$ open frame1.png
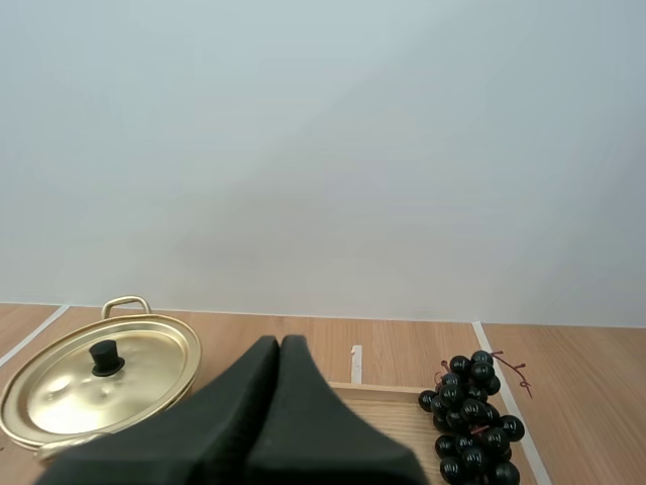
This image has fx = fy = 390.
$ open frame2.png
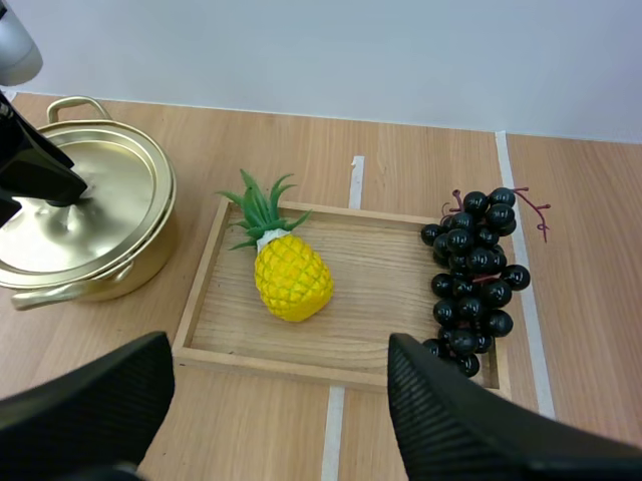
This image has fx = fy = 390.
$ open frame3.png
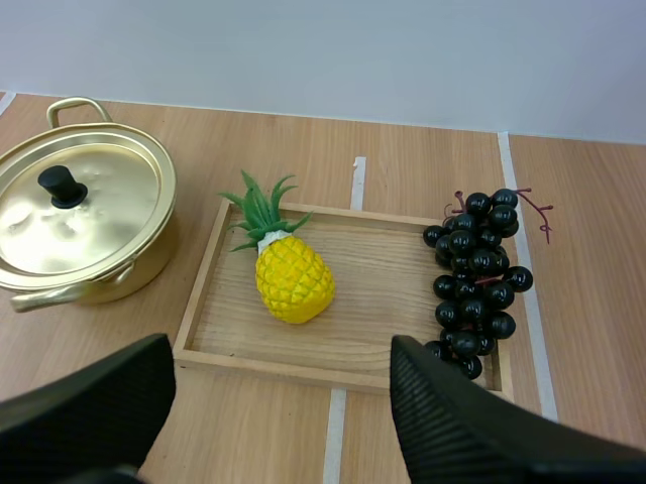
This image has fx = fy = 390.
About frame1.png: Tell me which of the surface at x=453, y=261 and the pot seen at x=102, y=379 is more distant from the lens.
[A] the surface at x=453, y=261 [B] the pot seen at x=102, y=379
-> A
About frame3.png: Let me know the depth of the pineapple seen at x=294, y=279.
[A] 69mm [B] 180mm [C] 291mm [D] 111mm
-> C
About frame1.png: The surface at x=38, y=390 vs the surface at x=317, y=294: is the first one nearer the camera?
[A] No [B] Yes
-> B
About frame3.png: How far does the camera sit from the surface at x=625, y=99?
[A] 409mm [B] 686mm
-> A
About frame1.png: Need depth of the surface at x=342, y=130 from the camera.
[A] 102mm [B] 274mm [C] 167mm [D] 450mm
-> D
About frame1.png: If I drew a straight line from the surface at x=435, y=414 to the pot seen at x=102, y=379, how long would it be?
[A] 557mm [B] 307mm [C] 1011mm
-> B
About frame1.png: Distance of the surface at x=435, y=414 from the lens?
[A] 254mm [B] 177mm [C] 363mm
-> C
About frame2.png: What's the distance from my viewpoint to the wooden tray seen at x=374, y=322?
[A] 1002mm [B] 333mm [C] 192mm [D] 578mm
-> B
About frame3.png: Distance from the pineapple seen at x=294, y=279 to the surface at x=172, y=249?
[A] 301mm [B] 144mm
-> B
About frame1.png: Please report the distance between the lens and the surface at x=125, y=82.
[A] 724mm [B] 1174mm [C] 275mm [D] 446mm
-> D
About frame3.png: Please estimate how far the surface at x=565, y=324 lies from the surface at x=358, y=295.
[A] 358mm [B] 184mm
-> B
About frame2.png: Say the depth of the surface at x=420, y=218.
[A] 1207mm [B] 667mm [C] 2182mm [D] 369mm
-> D
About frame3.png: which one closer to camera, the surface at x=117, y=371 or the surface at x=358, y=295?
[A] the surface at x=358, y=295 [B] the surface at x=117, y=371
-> B
